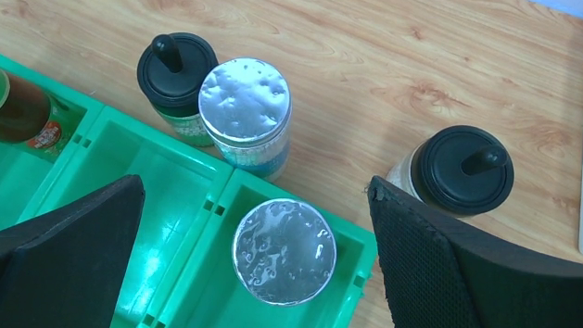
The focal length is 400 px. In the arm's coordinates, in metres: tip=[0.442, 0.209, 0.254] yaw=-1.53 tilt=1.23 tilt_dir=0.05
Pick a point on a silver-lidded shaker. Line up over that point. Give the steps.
Silver-lidded shaker: at (283, 251)
Going straight down, the gripper lands at: (261, 217)
Offset right in the image ≈ 0.011 m
Offset up in the image ≈ -0.017 m
Image right, in the arm's axes = (cos(yaw), sin(yaw)) = (cos(-1.53), sin(-1.53)) = (0.041, -0.999)
Image up, in the arm's axes = (-sin(yaw), cos(yaw)) = (0.999, 0.041)
Move = offset right × image right + offset up × image up = 0.011 × (0.041, -0.999) + (-0.017) × (0.999, 0.041) = (-0.017, -0.012) m
Goal = tip + move = (0.442, 0.209) + (-0.017, -0.012) = (0.425, 0.197) m
Distance to move = √((-0.017)² + (-0.012)²) = 0.021 m
Lined up before moving (within 0.02 m)? 0.021 ≥ 0.02, so no
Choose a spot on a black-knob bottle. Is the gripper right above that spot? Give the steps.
Black-knob bottle: at (176, 75)
Going straight down, the gripper lands at: (261, 217)
Offset right in the image ≈ -0.066 m
Offset up in the image ≈ 0.111 m
Image right, in the arm's axes = (cos(yaw), sin(yaw)) = (cos(-1.53), sin(-1.53)) = (0.041, -0.999)
Image up, in the arm's axes = (-sin(yaw), cos(yaw)) = (0.999, 0.041)
Move = offset right × image right + offset up × image up = -0.066 × (0.041, -0.999) + 0.111 × (0.999, 0.041) = (0.108, 0.070) m
Goal = tip + move = (0.442, 0.209) + (0.108, 0.070) = (0.550, 0.279) m
Distance to move = √(0.108² + 0.070²) = 0.129 m
Lined up (within 0.02 m)? 0.129 ≥ 0.02, so no
